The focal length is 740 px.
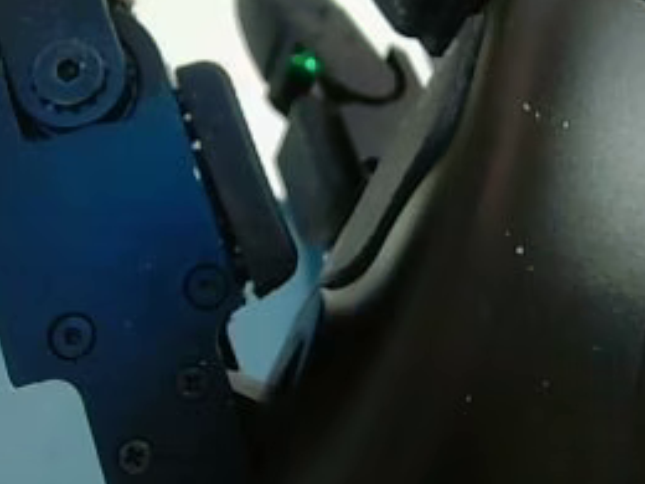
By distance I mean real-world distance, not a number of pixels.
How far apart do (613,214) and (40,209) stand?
54 millimetres

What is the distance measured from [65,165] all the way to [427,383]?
4.1cm

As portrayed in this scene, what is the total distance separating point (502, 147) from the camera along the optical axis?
6.6cm

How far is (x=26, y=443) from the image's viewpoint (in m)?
0.27

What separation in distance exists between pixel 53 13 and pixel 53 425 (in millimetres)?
235

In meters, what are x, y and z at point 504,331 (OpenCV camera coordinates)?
(0.015, 0.007, 0.062)

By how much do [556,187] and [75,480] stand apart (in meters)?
0.26

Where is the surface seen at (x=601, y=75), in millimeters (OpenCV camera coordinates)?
(27, -16, 71)

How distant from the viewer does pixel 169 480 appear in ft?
0.24

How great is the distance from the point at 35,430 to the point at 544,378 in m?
0.25

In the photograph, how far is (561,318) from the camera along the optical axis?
0.06 m

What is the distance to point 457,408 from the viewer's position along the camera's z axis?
0.199 feet

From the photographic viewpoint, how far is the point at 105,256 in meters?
0.07

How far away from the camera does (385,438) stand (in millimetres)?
61

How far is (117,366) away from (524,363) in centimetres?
3.8

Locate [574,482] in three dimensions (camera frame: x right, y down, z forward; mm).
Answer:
(19, 18, 62)

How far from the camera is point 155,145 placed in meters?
0.07

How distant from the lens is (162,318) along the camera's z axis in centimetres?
7.4
